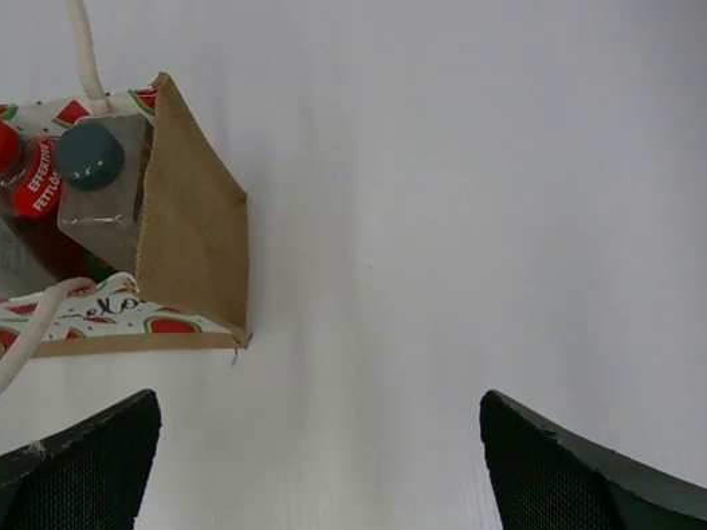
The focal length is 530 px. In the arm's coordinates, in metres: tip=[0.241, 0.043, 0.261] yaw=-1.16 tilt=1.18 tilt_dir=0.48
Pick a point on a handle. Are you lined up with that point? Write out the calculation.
Handle: pixel (83, 47)
Where the gripper would land if lowered vertically: (370, 456)
Error right in the image ~ -0.153 m
Error up in the image ~ 0.220 m
Image right, in the arm's axes = (cos(yaw), sin(yaw)) = (cos(-1.16), sin(-1.16)) = (0.399, -0.917)
Image up, in the arm's axes = (-sin(yaw), cos(yaw)) = (0.917, 0.399)
Move = error right * image right + error up * image up = -0.153 * (0.399, -0.917) + 0.220 * (0.917, 0.399) = (0.141, 0.228) m
Target = tip + move = (0.241, 0.043) + (0.141, 0.228) = (0.382, 0.271) m
Distance to move = sqrt(0.141**2 + 0.228**2) = 0.268 m
Lined up (within 0.02 m)? 0.268 >= 0.02, so no
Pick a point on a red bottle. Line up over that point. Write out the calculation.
Red bottle: pixel (15, 167)
Where the gripper would land if lowered vertically: (370, 456)
Error right in the image ~ -0.177 m
Error up in the image ~ 0.138 m
Image right, in the arm's axes = (cos(yaw), sin(yaw)) = (cos(-1.16), sin(-1.16)) = (0.399, -0.917)
Image up, in the arm's axes = (-sin(yaw), cos(yaw)) = (0.917, 0.399)
Move = error right * image right + error up * image up = -0.177 * (0.399, -0.917) + 0.138 * (0.917, 0.399) = (0.056, 0.217) m
Target = tip + move = (0.241, 0.043) + (0.056, 0.217) = (0.297, 0.260) m
Distance to move = sqrt(0.056**2 + 0.217**2) = 0.224 m
Lined up already (within 0.02 m)? 0.224 >= 0.02, so no
